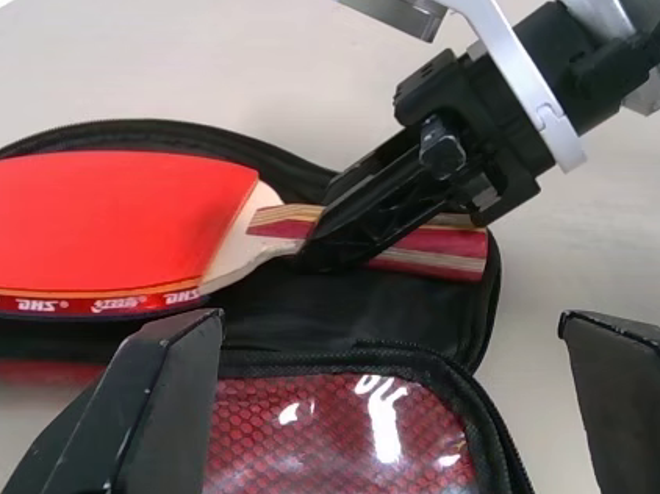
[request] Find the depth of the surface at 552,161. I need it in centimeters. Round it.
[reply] 21
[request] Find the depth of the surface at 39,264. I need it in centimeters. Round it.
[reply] 23
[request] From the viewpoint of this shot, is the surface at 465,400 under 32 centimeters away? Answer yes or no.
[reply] yes
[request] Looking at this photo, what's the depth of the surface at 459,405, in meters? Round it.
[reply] 0.19
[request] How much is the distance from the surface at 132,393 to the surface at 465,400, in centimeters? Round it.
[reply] 14
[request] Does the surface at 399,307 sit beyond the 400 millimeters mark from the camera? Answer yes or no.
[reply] no
